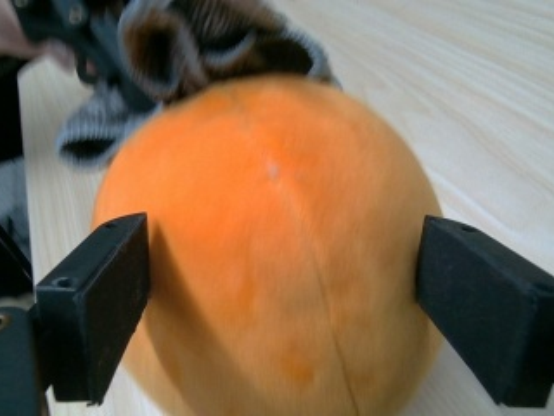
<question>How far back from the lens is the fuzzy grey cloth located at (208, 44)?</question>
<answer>Close to 131 millimeters.</answer>
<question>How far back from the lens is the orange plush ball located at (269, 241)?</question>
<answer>Close to 87 millimeters.</answer>
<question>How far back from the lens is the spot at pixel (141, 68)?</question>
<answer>Close to 126 millimeters.</answer>
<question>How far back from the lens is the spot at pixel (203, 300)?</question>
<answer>Close to 86 millimeters.</answer>
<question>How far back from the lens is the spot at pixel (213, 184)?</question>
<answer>Close to 100 millimeters.</answer>
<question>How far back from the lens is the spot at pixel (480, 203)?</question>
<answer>Close to 189 millimeters.</answer>
